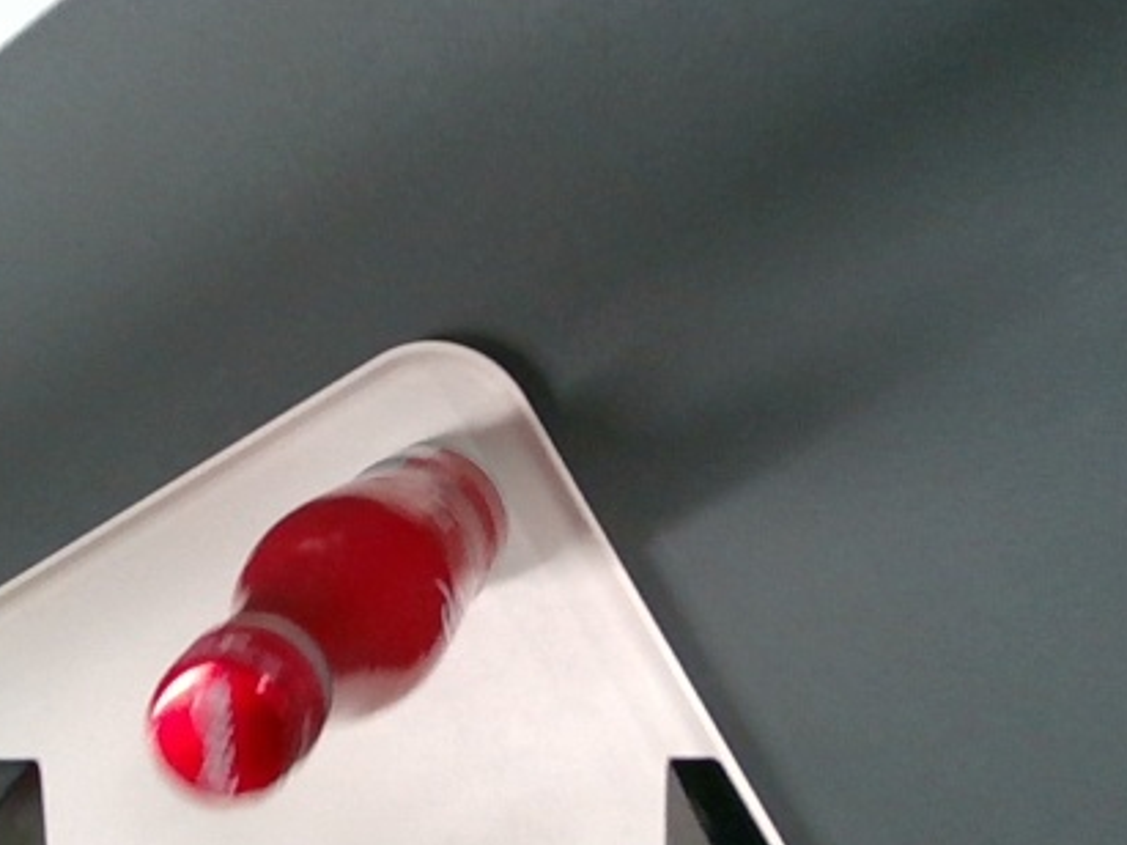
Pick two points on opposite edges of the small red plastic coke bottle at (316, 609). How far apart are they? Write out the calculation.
True span: about 4.4 cm
Endpoints: (255, 549), (399, 692)
Apparent span = sqrt((399 - 255)^2 + (692 - 549)^2) = 203 px
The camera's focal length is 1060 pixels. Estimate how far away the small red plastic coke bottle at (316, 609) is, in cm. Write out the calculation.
Distance = focal length * true span / apparent span = 1060 * 4.4 / 203 = 23.0 cm
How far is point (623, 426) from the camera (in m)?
0.348
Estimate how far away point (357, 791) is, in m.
0.373
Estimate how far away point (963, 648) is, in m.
0.336
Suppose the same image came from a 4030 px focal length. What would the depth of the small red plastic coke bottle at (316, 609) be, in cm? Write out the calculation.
Distance = focal length * true span / apparent span = 4030 * 4.4 / 203 = 87.3 cm
